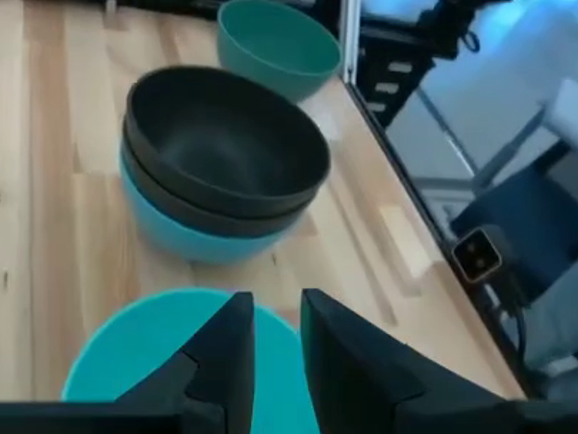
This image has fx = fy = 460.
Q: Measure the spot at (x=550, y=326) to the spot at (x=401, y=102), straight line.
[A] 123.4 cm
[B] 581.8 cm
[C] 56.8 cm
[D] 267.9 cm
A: C
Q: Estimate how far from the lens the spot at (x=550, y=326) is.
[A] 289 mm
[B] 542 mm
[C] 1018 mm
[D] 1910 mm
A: C
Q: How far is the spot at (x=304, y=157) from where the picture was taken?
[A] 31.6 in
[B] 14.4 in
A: B
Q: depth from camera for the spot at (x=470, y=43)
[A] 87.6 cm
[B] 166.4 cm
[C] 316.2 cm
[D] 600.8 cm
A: A
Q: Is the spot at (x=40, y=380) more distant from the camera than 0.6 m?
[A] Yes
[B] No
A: B
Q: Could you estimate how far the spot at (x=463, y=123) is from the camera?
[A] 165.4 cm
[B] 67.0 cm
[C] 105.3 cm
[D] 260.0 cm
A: D
